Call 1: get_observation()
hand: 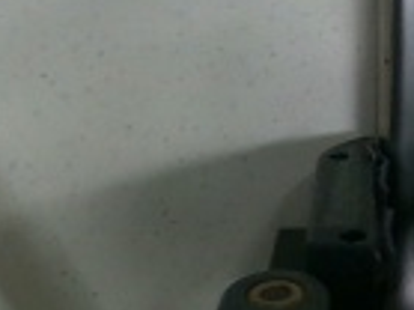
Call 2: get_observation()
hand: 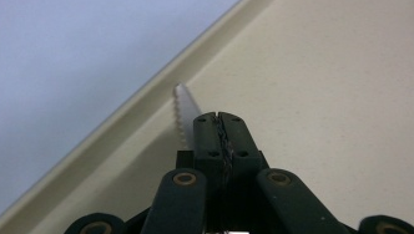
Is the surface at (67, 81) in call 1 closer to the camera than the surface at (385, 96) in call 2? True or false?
true

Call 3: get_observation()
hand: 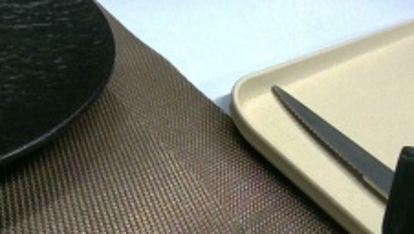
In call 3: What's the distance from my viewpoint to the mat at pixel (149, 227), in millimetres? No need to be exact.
~151 millimetres

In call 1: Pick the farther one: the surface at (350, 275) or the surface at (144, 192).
the surface at (144, 192)

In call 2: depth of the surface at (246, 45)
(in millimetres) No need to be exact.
~140 millimetres

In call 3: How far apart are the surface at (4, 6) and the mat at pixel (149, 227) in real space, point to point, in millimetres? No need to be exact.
~159 millimetres

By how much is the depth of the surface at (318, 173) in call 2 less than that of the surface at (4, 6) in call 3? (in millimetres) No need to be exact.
93 millimetres

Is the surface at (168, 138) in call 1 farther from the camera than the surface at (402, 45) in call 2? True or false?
false

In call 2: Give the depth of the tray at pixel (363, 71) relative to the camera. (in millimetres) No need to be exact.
~151 millimetres

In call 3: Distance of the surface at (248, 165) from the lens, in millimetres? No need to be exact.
~197 millimetres

